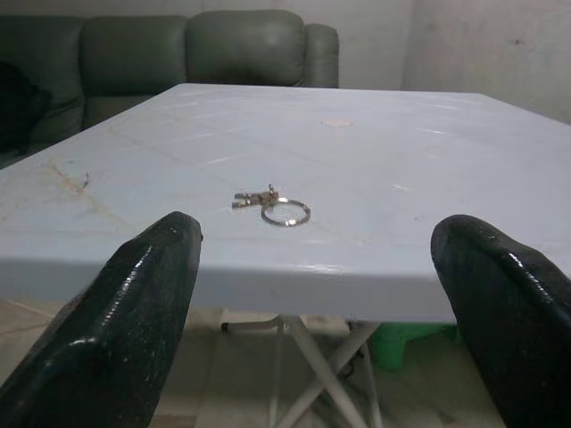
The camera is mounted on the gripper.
**Need the farther of the spot at column 447, row 168 and the spot at column 492, row 379 from the camera. Tell me briefly.**
The spot at column 447, row 168, I'd say.

**Checking: how far is the spot at column 285, row 197 from my camera right now in cm? Tell me briefly.**
Approximately 33.6cm.

**distance from camera to the spot at column 242, row 415 in cm? Tell me briefly.**
The spot at column 242, row 415 sits about 86.7cm away.

**ok so the spot at column 59, row 177 and the spot at column 512, row 267, which one is further away from the camera in this shot
Tell me briefly.**
The spot at column 59, row 177 is farther.

**From where this photo was taken, how far away is the spot at column 248, row 96 in cm? Tell me briefly.**
Depth: 81.4cm.

**Calculate the distance from the spot at column 512, row 267 to the spot at column 492, row 379. Measure in cm. Tell me briefly.**
I'd say 2.4cm.

